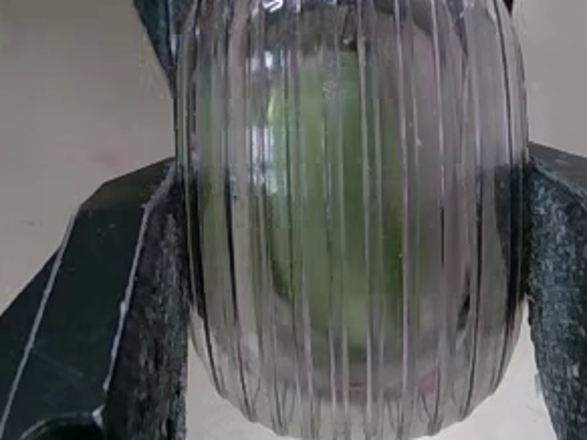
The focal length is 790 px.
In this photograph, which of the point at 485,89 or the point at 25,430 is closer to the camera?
the point at 25,430

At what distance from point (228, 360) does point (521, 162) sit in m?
0.04

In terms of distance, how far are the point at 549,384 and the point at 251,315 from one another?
0.03 meters

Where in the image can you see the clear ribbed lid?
(349, 180)

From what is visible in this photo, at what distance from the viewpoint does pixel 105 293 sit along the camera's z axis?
0.07m

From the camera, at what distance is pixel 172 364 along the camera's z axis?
3.39 inches

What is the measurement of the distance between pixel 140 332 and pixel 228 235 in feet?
0.07

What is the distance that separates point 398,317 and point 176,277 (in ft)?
0.08

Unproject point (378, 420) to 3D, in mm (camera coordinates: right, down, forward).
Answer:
(10, 23, 96)

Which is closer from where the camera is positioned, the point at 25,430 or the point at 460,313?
the point at 25,430

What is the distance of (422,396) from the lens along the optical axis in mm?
96

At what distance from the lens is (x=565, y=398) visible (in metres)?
0.08

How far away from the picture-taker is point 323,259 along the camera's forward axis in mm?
88

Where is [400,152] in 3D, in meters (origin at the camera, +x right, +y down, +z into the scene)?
(0.012, -0.007, 0.086)

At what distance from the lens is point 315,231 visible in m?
0.09

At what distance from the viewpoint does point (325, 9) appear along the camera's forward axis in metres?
0.09

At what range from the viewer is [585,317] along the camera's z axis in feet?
0.25

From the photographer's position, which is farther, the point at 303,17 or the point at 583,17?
the point at 583,17
